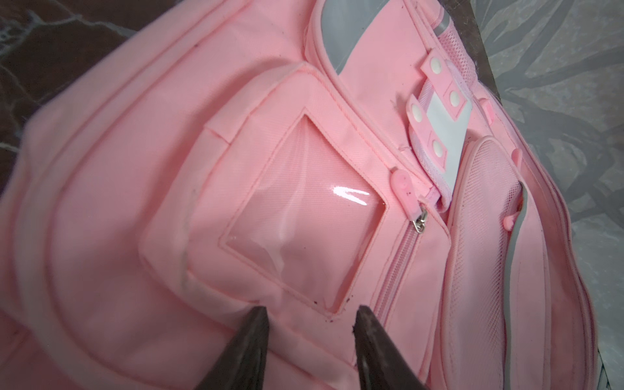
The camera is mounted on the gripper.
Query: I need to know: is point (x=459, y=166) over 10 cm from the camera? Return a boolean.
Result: True
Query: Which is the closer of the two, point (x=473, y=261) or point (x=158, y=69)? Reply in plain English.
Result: Point (x=473, y=261) and point (x=158, y=69) differ in depth, and the closer of them is point (x=158, y=69).
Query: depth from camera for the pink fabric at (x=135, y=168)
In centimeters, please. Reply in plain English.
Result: Relative to the camera, the pink fabric at (x=135, y=168) sits at a depth of 8.0 cm.
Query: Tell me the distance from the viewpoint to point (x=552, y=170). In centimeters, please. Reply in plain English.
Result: From where the picture was taken, point (x=552, y=170) is about 43.5 cm away.
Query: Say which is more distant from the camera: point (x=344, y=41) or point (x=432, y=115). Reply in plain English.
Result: Of the pair point (x=344, y=41) and point (x=432, y=115), the one farther out is point (x=432, y=115).
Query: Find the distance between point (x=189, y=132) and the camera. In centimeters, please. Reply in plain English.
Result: The estimated depth of point (x=189, y=132) from the camera is 8.9 cm.
